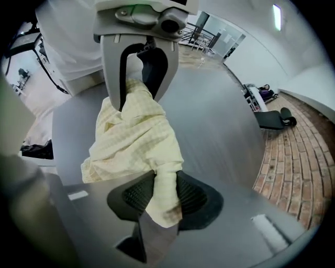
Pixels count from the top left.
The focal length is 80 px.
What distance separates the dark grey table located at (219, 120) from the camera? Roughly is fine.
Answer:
30 cm from the camera.
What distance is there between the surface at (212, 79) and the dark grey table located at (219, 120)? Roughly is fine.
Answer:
approx 31 cm
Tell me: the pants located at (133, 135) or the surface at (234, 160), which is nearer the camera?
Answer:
That's the pants located at (133, 135).
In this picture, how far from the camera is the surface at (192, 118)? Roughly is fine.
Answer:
I'd estimate 26 cm.
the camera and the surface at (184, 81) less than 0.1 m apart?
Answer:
No
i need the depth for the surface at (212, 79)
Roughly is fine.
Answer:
41 cm.
